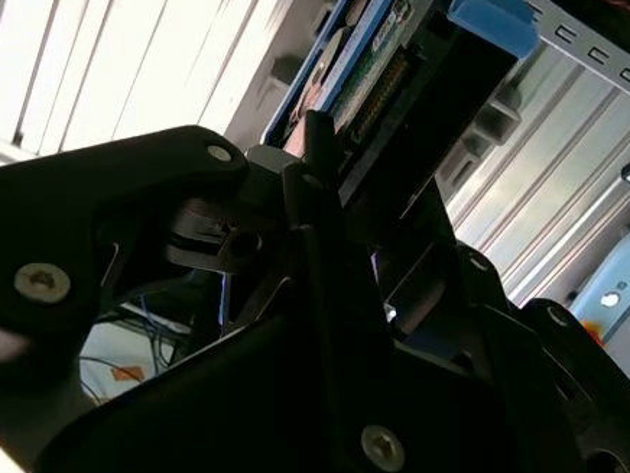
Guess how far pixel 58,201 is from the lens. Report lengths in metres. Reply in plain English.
Pixel 58,201 has a depth from the camera of 0.082 m.
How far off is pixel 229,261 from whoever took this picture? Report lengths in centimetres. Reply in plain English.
From where the picture was taken, pixel 229,261 is about 11.2 cm away.
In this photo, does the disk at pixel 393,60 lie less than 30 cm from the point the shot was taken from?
yes
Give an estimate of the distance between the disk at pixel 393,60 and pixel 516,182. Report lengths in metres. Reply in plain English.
In the real scene, the disk at pixel 393,60 and pixel 516,182 are separated by 0.422 m, point to point.
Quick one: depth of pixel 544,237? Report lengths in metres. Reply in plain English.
Along the camera's viewing axis, pixel 544,237 is 0.552 m out.
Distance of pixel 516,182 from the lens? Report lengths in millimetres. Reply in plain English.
The distance from the camera to pixel 516,182 is 521 mm.
